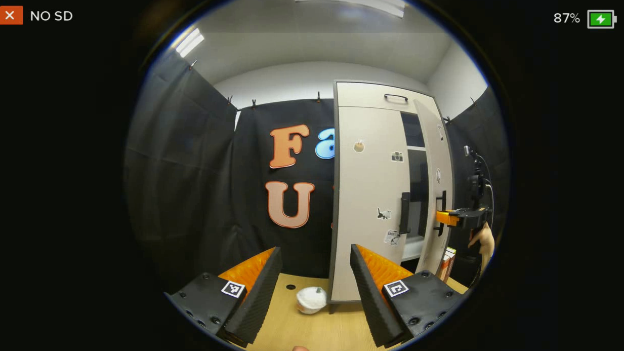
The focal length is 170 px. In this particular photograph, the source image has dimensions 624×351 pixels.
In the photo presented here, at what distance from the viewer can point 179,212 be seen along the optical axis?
70.7cm

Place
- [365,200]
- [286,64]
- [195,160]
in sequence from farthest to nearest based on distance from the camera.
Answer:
1. [286,64]
2. [195,160]
3. [365,200]

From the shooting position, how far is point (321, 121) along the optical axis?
1.067 metres

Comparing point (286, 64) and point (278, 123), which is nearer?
point (278, 123)

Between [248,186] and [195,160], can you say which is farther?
[248,186]

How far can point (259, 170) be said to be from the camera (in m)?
1.154

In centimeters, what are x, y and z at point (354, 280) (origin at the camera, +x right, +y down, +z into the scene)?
(15.4, 43.2, 45.5)

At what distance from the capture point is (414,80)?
1.649 metres

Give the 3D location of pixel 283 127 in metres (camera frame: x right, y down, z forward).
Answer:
(-0.212, -0.403, 1.146)

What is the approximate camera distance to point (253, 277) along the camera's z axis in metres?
0.088

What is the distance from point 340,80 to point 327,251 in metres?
1.096

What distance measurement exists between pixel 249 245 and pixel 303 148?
944mm

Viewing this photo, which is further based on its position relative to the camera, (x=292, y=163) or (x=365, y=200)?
(x=292, y=163)

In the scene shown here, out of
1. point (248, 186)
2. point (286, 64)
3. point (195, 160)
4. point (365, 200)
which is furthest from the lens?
point (286, 64)

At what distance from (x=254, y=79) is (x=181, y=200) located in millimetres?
2111

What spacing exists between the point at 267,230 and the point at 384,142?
1.012 m

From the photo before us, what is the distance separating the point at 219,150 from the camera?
111.8 cm

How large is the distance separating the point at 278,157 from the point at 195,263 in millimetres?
1052

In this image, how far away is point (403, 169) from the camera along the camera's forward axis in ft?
1.555

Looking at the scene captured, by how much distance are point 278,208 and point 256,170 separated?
0.362m

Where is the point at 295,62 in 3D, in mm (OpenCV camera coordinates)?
(-250, -1929, 1853)

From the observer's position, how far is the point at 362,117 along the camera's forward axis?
0.523 meters

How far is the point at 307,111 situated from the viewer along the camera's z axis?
3.655 ft
